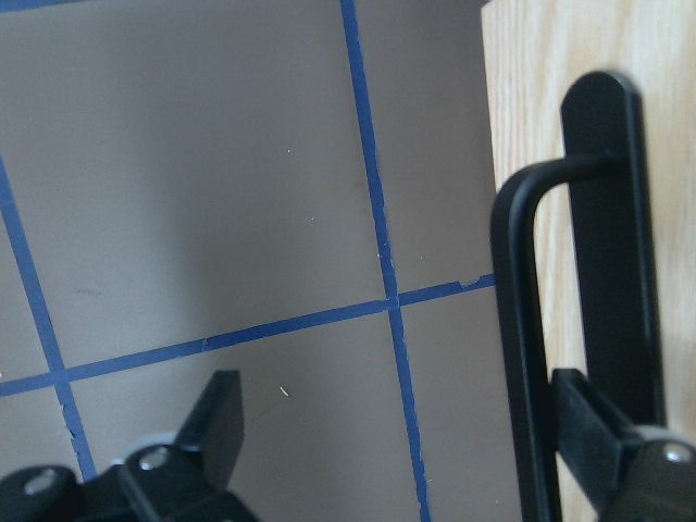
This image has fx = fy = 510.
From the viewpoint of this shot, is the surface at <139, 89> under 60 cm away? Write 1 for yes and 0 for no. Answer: 1
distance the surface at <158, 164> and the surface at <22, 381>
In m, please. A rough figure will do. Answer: I get 0.18 m.
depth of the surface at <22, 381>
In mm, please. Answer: 348 mm.
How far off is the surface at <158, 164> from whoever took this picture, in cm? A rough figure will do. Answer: 34 cm or so.
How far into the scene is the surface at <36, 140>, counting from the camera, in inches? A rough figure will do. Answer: The depth is 13 in.
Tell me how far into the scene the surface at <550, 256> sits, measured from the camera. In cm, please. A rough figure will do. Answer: That's 22 cm.
